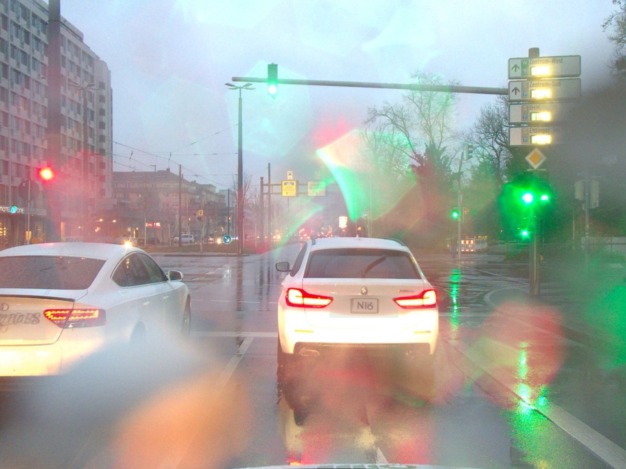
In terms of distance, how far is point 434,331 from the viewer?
642 cm

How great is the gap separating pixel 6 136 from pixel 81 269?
8196cm

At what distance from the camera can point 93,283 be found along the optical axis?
5388 millimetres

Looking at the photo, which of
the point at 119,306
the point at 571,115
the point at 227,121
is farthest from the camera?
the point at 227,121

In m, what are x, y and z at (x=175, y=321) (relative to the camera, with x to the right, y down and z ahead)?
(-1.65, 1.00, 7.70)

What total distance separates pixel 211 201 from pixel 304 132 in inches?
892

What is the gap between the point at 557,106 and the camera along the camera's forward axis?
52.4 feet

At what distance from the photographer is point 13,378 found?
503cm

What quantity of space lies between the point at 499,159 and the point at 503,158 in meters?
0.11

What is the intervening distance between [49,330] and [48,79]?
15.4 m

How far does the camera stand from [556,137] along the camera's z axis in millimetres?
15995

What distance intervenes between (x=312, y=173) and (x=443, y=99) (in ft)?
173

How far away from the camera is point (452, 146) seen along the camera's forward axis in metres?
16.7

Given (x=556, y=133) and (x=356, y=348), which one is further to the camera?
(x=556, y=133)

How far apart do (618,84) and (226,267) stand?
3298 cm

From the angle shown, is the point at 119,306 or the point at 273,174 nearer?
the point at 119,306

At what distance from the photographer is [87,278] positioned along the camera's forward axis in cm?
530

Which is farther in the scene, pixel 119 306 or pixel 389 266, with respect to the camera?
pixel 389 266

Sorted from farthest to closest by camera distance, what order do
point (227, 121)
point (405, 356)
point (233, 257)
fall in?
1. point (227, 121)
2. point (233, 257)
3. point (405, 356)

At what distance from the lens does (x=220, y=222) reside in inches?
1933

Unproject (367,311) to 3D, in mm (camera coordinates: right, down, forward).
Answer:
(554, 741, 6381)

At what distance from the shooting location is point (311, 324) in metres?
6.40

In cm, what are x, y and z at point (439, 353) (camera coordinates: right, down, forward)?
(129, 116, 640)
